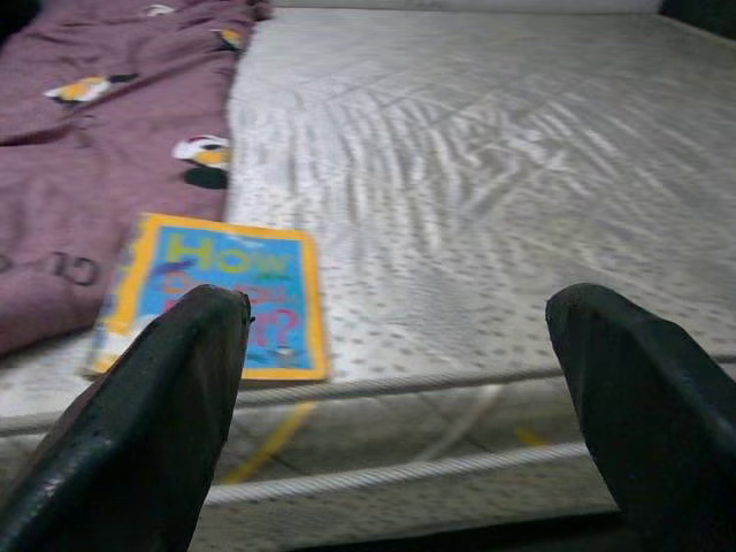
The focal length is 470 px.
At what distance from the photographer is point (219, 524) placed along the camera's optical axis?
37.1cm

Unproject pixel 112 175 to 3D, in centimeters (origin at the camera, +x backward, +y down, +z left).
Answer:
(-52.9, -11.1, 28.8)

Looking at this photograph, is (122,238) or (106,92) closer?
(122,238)

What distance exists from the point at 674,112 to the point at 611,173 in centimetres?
32.4

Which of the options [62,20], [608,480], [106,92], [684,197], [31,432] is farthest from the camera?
[62,20]

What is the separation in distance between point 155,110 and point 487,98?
53.9 cm

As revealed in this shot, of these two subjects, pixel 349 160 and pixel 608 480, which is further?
pixel 349 160

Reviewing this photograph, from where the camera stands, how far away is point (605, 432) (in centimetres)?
8.2

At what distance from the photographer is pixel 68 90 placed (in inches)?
28.49

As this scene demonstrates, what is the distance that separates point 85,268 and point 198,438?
36.5 centimetres

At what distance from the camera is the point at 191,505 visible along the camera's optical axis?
73 mm

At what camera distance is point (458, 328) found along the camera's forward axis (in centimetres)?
39.9

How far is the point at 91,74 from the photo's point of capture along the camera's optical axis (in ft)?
2.505

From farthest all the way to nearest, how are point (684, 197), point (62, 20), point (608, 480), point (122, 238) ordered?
point (62, 20) → point (684, 197) → point (122, 238) → point (608, 480)

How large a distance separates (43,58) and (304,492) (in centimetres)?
87.9

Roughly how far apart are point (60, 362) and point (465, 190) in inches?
17.64

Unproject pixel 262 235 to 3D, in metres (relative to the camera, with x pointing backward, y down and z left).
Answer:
(-0.465, -0.038, 0.103)

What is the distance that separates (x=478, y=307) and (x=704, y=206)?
362mm

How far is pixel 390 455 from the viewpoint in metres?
0.353

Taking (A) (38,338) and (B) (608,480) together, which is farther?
(A) (38,338)

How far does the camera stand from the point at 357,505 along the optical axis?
0.382 m

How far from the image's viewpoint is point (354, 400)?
0.345 meters

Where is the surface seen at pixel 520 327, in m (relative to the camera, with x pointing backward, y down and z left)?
(-0.403, 0.046, -0.131)
